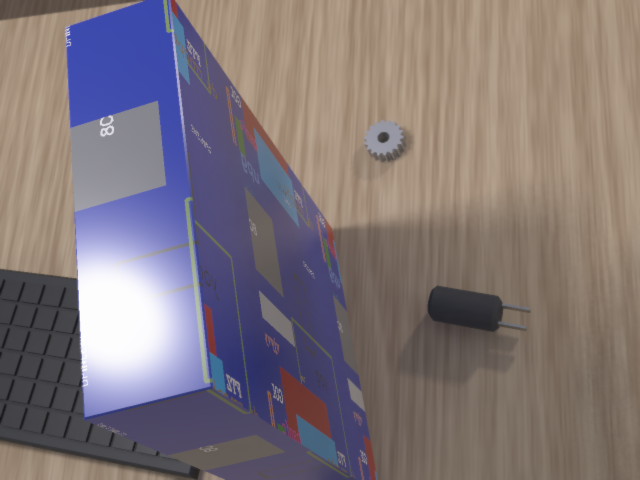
Between point column 162, row 233 and point column 392, row 145, the object deeper in the scene is point column 392, row 145.
Between the gear seen at column 387, row 147 and point column 147, row 148, the object deeper in the scene is the gear seen at column 387, row 147.
Between the charger seen at column 470, row 309 and point column 312, row 173, the object deeper in the scene is point column 312, row 173.
Looking through the camera, point column 115, row 459 is about 66.4 cm away.
From the lens, point column 520, row 103 is about 69.7 cm away.
